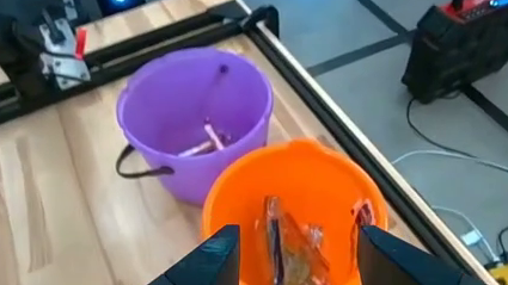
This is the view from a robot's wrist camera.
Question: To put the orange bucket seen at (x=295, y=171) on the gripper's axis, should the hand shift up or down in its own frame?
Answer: Move down.

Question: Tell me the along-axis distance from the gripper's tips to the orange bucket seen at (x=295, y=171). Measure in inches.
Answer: The orange bucket: 11.6 inches.

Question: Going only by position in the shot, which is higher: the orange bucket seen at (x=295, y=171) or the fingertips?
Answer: The orange bucket seen at (x=295, y=171) is higher in the shot.

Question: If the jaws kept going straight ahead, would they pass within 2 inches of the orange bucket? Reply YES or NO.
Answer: NO

